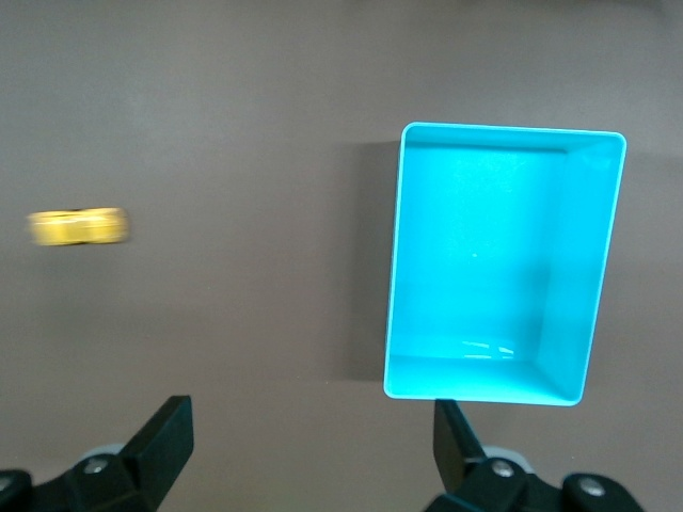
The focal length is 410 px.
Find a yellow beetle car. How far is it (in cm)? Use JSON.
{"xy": [93, 224], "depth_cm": 56.5}
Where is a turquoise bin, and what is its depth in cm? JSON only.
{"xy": [506, 208], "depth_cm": 55.2}
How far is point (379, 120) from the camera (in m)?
0.54
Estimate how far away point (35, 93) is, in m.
0.54
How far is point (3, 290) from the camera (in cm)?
58.6
